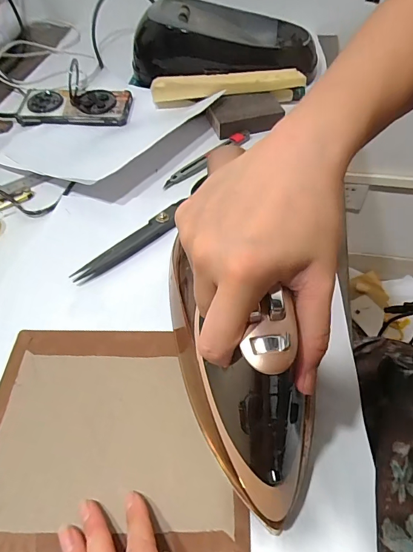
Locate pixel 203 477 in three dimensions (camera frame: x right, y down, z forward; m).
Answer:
(-0.002, 0.149, 0.274)

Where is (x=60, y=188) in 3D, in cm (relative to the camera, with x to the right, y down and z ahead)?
(-18.6, -11.2, 47.4)

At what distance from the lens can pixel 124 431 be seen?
0.298m

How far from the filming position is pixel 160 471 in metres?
0.279

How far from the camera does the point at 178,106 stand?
1.978 feet

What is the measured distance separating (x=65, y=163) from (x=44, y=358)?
0.393 metres

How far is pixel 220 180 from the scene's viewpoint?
0.215 meters

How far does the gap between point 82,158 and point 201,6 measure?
1.115 feet

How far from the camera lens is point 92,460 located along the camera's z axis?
0.928 feet

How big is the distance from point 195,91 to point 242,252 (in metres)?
0.495

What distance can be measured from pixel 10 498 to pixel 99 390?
0.305 ft

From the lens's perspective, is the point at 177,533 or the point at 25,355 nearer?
the point at 177,533

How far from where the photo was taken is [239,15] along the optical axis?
26.19 inches

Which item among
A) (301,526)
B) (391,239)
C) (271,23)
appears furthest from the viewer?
(391,239)

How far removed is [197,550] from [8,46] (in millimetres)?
889

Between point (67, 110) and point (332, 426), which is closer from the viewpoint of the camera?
point (332, 426)

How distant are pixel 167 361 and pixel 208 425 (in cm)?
7.7

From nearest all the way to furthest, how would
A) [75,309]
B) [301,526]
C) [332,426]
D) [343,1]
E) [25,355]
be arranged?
[301,526]
[332,426]
[25,355]
[75,309]
[343,1]

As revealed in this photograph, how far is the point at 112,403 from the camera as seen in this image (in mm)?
310

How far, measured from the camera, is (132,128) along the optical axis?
57.6 cm

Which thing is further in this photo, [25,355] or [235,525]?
[25,355]

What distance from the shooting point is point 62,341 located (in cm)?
34.0

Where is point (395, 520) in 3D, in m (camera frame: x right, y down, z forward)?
(0.116, 0.150, 0.228)
